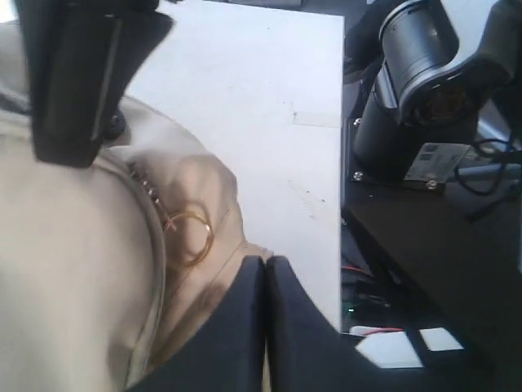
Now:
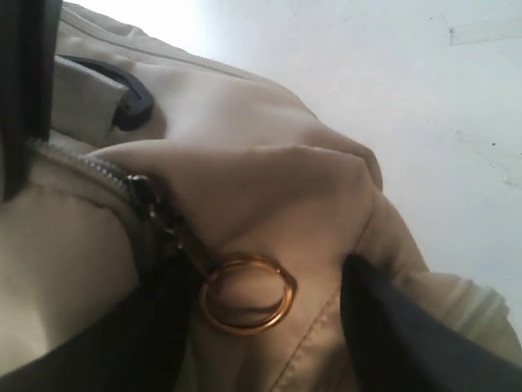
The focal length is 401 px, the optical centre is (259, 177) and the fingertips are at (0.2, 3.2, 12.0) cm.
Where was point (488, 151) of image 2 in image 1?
[304, 195]
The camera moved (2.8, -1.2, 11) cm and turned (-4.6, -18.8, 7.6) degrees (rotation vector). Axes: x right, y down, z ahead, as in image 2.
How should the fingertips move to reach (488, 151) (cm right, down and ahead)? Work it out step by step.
Match in image 1: (304, 195)
Lens distortion: too large to triangulate
Depth by eye ≈ 24.6 cm
Right of the camera = (x - centre x) × depth / focal length = (488 - 259) × 24.6 / 401 = 14.0 cm
Down from the camera = (y - centre y) × depth / focal length = (151 - 177) × 24.6 / 401 = -1.6 cm
Offset = (right, down, depth) - fingertips = (14.0, -1.6, 24.6) - (0.2, 3.2, 12.0) = (13.8, -4.8, 12.6) cm
If I closed now, would that point be between the fingertips? no
